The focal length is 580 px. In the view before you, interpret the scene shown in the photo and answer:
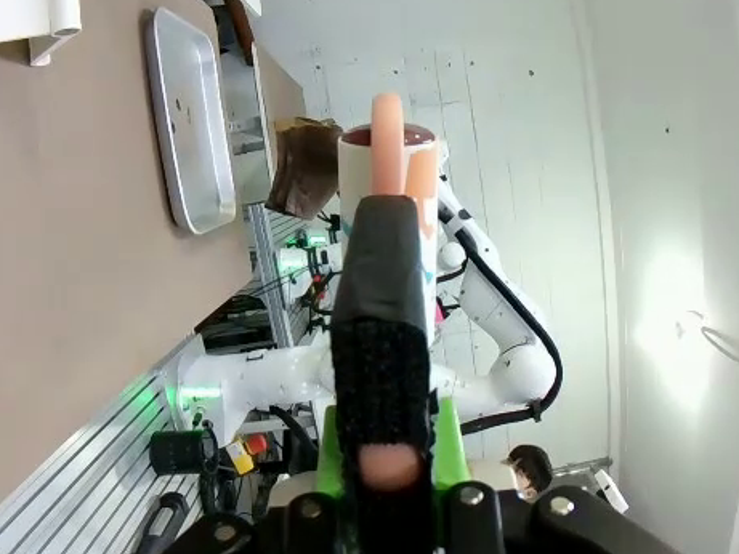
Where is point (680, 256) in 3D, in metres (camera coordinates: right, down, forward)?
(1.809, -0.124, 3.041)

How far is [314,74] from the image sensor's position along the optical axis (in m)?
4.026

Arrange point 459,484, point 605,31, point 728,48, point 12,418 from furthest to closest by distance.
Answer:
point 605,31 → point 728,48 → point 12,418 → point 459,484

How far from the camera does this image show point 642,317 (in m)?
3.705

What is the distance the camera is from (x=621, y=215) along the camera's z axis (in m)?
3.814

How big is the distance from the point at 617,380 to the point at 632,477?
0.830m

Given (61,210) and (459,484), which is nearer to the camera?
(459,484)

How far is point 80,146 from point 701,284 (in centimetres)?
310.3

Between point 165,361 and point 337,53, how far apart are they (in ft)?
11.297

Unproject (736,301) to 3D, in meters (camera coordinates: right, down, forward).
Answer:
(1.822, 0.115, 2.479)

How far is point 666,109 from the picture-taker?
2.875m

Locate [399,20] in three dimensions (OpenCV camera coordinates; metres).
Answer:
(0.210, -1.853, 3.889)

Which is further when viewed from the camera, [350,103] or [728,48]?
[350,103]

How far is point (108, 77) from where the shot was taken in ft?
2.113

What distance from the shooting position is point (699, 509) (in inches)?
118.63

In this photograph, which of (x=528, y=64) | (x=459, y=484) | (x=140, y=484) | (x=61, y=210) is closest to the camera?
(x=459, y=484)

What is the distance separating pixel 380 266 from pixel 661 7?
3.298 meters

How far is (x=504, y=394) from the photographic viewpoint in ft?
3.610

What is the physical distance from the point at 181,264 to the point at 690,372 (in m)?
3.201

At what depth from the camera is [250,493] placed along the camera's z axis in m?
1.243

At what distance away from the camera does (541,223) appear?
419.9 centimetres

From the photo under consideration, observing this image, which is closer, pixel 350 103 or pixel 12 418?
pixel 12 418

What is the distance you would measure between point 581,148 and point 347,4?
79.44 inches
